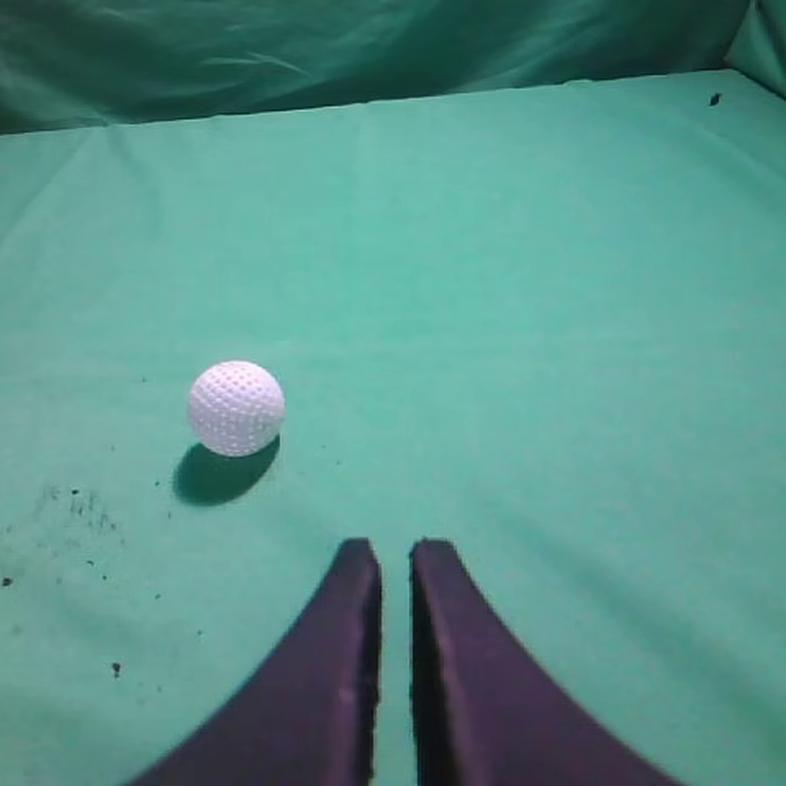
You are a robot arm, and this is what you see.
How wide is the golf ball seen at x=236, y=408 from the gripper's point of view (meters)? 0.040 m
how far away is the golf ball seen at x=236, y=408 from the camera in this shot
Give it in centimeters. 32.5 cm
